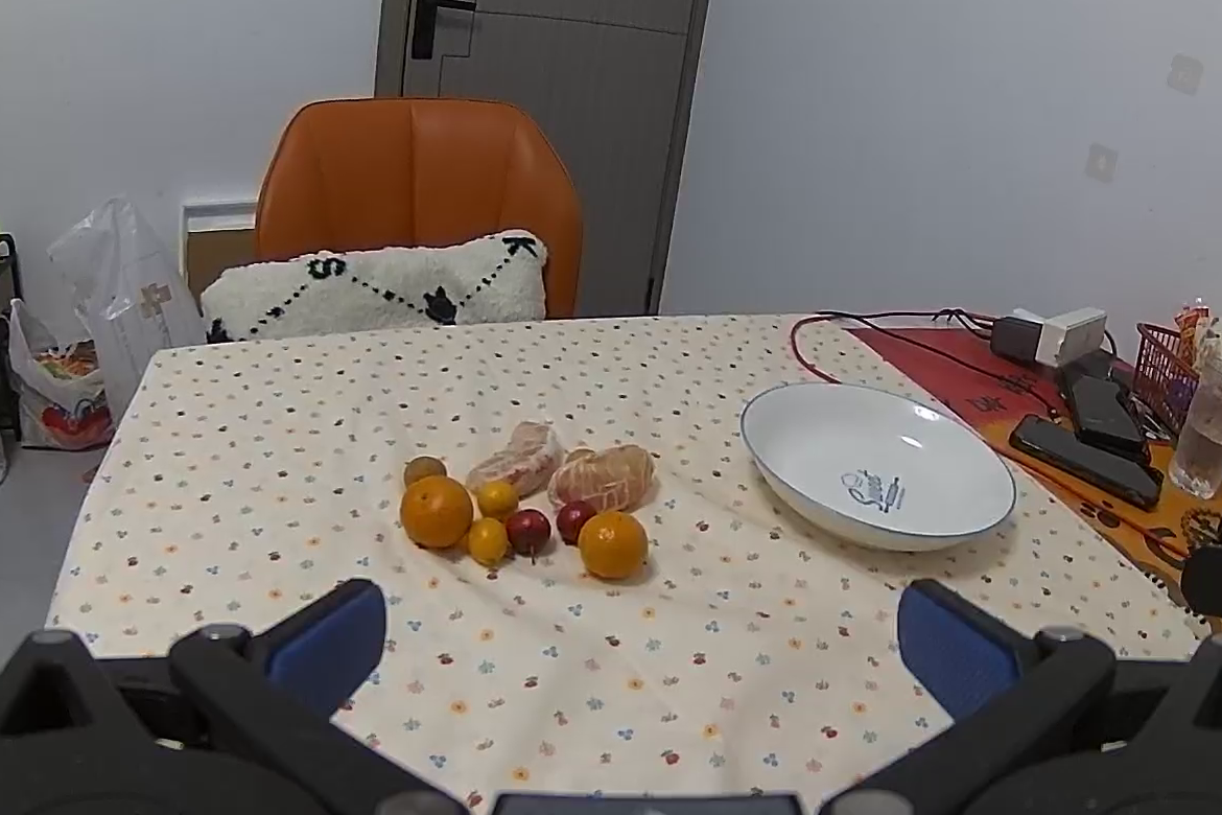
(1) Depth reading at the white bowl?
(a) 16.4 cm
(b) 37.9 cm
(c) 25.0 cm
(d) 57.7 cm
Solution: d
(2) What distance is the fruit at x=437, y=512 from the camera at?
(a) 60.6 cm
(b) 42.0 cm
(c) 87.5 cm
Solution: b
(3) 3 cm wide hole, the fruit at x=437, y=512 pass or not
(a) No
(b) Yes
Solution: a
(4) How far does the pillow at x=495, y=276 sit from the fruit at x=437, y=512?
(a) 24.5 cm
(b) 67.3 cm
(c) 40.6 cm
Solution: b
